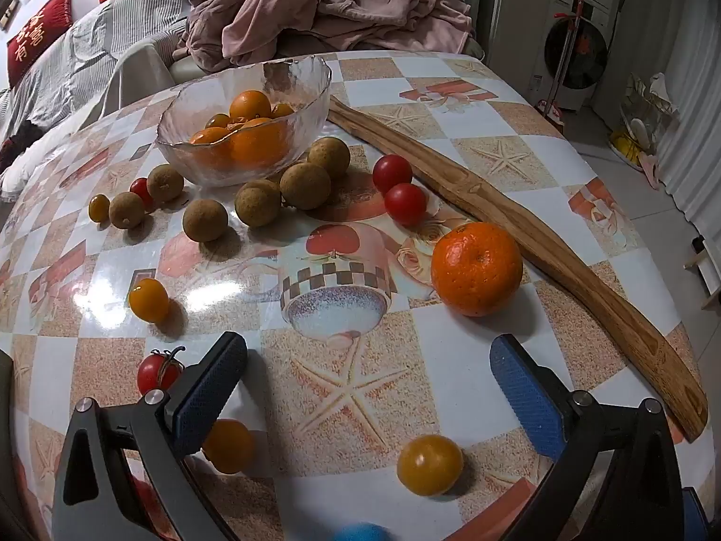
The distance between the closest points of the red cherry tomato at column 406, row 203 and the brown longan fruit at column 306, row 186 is 1.1 inches.
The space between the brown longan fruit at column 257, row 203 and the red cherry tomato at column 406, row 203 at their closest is 2.1 inches.
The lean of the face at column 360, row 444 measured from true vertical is 90 degrees.
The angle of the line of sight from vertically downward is 31 degrees.
